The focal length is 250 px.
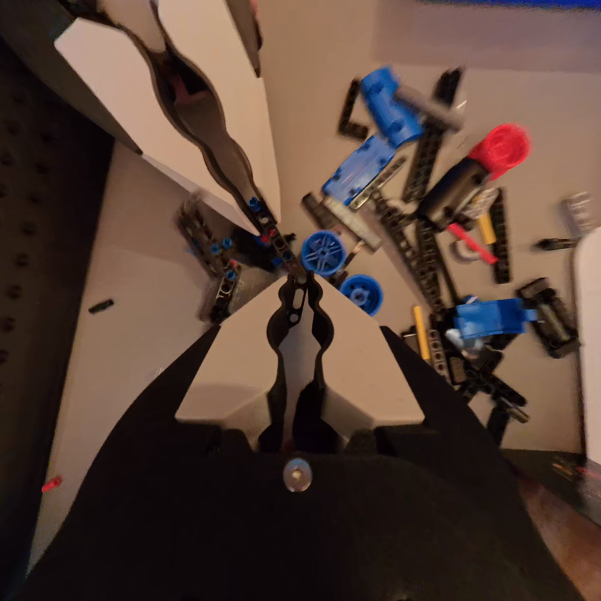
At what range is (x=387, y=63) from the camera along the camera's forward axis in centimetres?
19.6

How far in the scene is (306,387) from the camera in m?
0.187

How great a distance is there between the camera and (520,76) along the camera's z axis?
19.7 centimetres

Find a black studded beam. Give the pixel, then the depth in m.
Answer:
[279,242], 0.147 m

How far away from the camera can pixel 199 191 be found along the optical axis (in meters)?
0.128

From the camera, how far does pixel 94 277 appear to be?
0.187 m

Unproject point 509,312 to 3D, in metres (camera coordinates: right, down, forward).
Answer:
(0.145, 0.008, 0.174)

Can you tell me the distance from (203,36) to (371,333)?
0.132 meters

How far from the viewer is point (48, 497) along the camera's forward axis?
0.596ft

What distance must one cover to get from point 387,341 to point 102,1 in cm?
17.0

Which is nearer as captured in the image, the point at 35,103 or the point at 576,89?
the point at 35,103

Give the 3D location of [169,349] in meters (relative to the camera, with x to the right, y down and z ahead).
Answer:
(-0.097, 0.037, 0.187)

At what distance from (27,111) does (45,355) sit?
16.5cm

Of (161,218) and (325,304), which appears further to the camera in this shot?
(161,218)

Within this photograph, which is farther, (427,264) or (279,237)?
(427,264)

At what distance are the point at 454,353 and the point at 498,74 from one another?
0.721ft

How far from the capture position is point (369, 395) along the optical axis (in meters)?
0.069

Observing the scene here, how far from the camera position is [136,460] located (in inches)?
2.16
